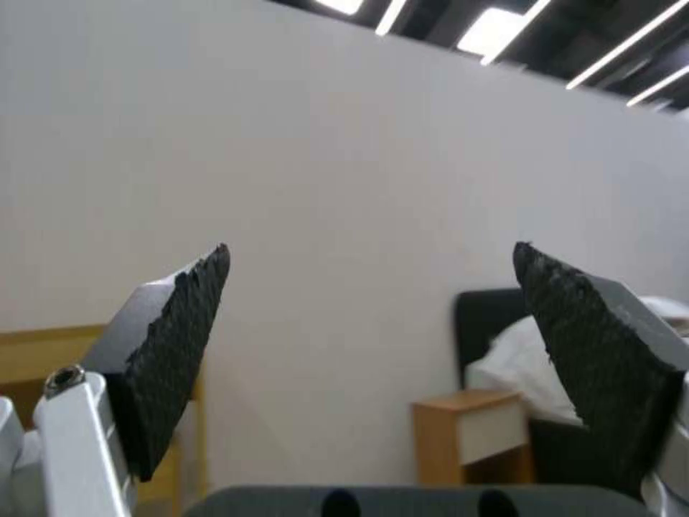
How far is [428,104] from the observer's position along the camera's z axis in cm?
218.7

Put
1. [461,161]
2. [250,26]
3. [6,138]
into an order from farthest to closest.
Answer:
[461,161] → [250,26] → [6,138]

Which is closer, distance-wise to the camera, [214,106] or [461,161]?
[214,106]

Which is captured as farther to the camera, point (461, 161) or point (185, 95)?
point (461, 161)

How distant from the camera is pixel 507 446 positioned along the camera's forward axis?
1416 mm

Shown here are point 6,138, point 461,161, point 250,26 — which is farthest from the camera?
point 461,161

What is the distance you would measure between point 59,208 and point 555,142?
116.63 inches

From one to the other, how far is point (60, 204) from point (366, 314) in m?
1.390

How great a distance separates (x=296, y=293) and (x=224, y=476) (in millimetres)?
672

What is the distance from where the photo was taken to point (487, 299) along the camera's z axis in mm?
2094

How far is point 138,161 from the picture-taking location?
1.535 m

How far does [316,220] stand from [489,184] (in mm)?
1203

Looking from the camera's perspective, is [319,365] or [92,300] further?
[319,365]

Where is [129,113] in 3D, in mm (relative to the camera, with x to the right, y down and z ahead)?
(-960, -490, 1545)

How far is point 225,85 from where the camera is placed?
1729 millimetres

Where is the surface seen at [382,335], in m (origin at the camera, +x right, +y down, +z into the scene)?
(0.195, 0.302, 1.863)

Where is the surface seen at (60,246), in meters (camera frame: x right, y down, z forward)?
(-1.137, -0.040, 1.386)

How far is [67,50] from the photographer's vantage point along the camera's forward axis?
4.856 feet

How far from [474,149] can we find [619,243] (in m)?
1.369

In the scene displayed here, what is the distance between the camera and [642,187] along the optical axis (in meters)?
2.828

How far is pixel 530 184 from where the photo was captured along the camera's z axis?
239.9 cm

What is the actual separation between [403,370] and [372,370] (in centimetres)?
18.6

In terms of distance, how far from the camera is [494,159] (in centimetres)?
231.7
